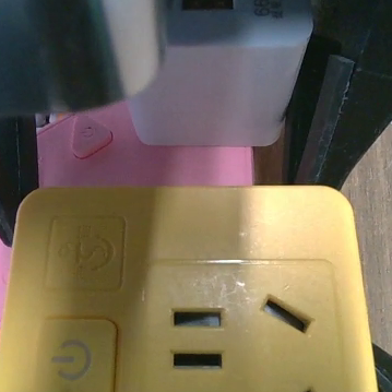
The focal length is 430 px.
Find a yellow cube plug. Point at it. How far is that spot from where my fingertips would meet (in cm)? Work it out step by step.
Where the fingertips would meet: at (186, 357), depth ~ 9.5 cm
Yellow cube plug: at (184, 319), depth ~ 6.6 cm
Forward = object depth - fingertip depth = 6.6 - 9.5 = -2.9 cm
Right of the fingertips ~ 0.0 cm
Down from the fingertips ~ -1.6 cm
Total distance = sqrt(forward**2 + right**2 + down**2) = sqrt((-2.9)**2 + 0.0**2 + (-1.6)**2) = 3.3 cm
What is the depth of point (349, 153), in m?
0.095
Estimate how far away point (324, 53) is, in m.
0.084
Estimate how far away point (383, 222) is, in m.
0.145
